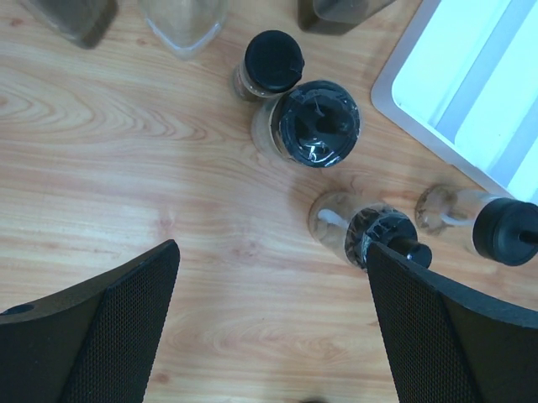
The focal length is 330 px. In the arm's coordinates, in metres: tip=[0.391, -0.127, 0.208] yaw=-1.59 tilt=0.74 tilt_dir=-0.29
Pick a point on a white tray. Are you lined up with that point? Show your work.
White tray: pixel (456, 84)
Going straight down, the gripper lands at: (227, 195)
Error right in the picture ≈ 0.262 m
Error up in the picture ≈ 0.123 m
Picture right, in the arm's axes = (cos(yaw), sin(yaw)) = (cos(-1.59), sin(-1.59)) = (-0.019, -1.000)
Picture up, in the arm's axes = (-sin(yaw), cos(yaw)) = (1.000, -0.019)
Move = error right * picture right + error up * picture up = 0.262 * (-0.019, -1.000) + 0.123 * (1.000, -0.019) = (0.118, -0.264) m
Goal = tip + move = (0.391, -0.127) + (0.118, -0.264) = (0.509, -0.391) m
Distance to move = sqrt(0.118^2 + (-0.264)^2) = 0.289 m
Lined up (within 0.02 m)? 0.289 >= 0.02, so no
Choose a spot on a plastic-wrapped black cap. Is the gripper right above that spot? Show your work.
Plastic-wrapped black cap: pixel (273, 56)
Going straight down, the gripper lands at: (227, 195)
Error right in the picture ≈ 0.022 m
Error up in the picture ≈ 0.108 m
Picture right, in the arm's axes = (cos(yaw), sin(yaw)) = (cos(-1.59), sin(-1.59)) = (-0.019, -1.000)
Picture up, in the arm's axes = (-sin(yaw), cos(yaw)) = (1.000, -0.019)
Move = error right * picture right + error up * picture up = 0.022 * (-0.019, -1.000) + 0.108 * (1.000, -0.019) = (0.108, -0.024) m
Goal = tip + move = (0.391, -0.127) + (0.108, -0.024) = (0.499, -0.151) m
Distance to move = sqrt(0.108^2 + (-0.024)^2) = 0.111 m
Lined up (within 0.02 m)? 0.111 >= 0.02, so no
